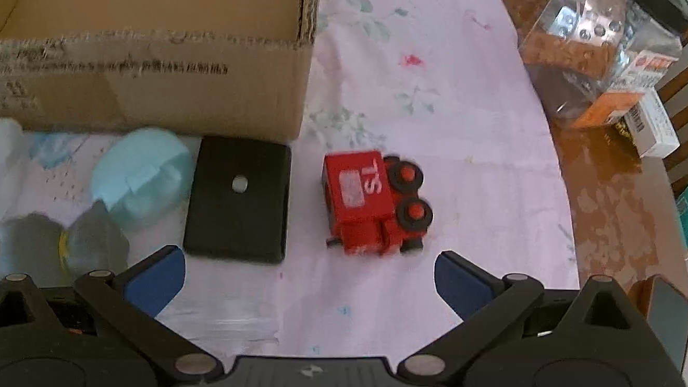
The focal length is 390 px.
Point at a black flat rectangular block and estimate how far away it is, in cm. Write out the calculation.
Position in the image: (237, 197)
Opposite edges: (191, 194), (287, 205)
Span in pixels = sqrt((287 - 191)^2 + (205 - 194)^2) = 97 px
Physical span ≈ 5.0 cm
Distance from the camera = focal length * physical span / span in pixels = 390 * 5.0 / 97 = 20.1 cm
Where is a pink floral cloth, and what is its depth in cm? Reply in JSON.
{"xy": [428, 38], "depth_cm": 28.4}
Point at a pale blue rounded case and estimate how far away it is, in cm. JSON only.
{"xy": [142, 181], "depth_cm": 17.7}
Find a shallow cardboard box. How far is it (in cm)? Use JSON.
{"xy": [126, 64], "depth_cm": 15.7}
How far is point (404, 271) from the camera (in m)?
0.194
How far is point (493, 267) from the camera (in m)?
0.200
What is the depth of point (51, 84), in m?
0.166
